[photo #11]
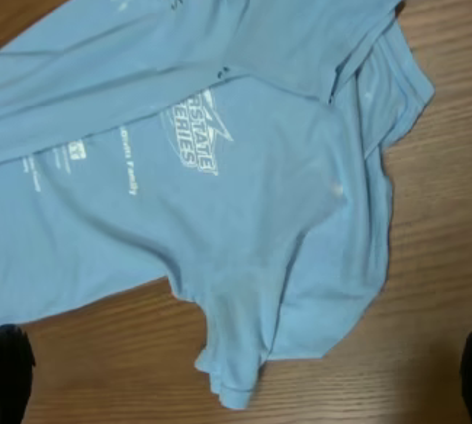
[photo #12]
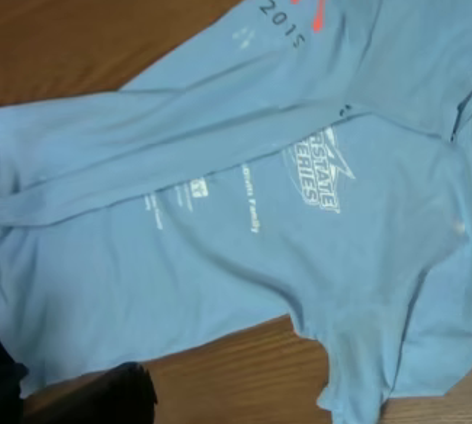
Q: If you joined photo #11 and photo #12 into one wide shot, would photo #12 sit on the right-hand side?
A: no
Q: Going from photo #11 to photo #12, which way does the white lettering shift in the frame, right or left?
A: right
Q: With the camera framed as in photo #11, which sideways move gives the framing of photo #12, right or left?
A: left
